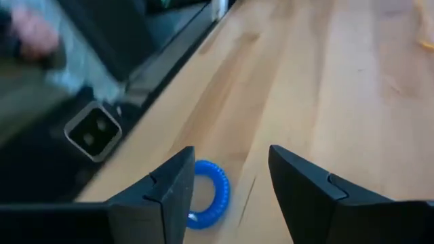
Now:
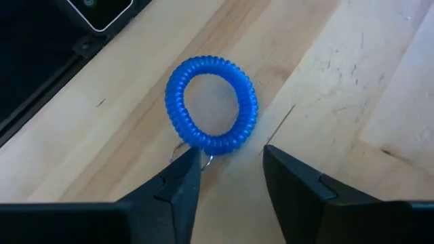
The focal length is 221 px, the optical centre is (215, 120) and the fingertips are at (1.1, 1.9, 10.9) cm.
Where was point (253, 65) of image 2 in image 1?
[219, 157]
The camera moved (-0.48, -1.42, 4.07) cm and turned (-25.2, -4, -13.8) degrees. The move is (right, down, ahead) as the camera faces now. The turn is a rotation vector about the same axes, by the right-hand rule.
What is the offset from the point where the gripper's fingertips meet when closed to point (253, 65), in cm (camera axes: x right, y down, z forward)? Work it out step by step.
Same point in image 1: (219, 157)
Lens distortion: small
Without the rotation = (219, 157) rotated by (25.2, 4, 13.8) degrees = (238, 61)
Parallax in x = 238 − 253 = -15 px
Pixels from centre = 238 − 215 = 23 px
Depth = (focal length × move right − pixels from centre × move ahead) ÷ parallax = (221 × (-0.48) − 23 × 4.07) ÷ (-15) = (-106.08 − 93.61) ÷ (-15) = -199.69 ÷ (-15) = 13.3 cm
Right of the camera = (x − centre x) × depth ÷ focal length = (253 − 215) × 13.3 ÷ 221 = 2.3 cm
Down from the camera = (y − centre y) × depth ÷ focal length = (65 − 120) × 13.3 ÷ 221 = -3.3 cm
Offset = (right, down, depth) − fingertips = (2.3, -3.3, 13.3) − (1.1, 1.9, 10.9) = (1.2, -5.2, 2.4) cm
Between the fingers? no
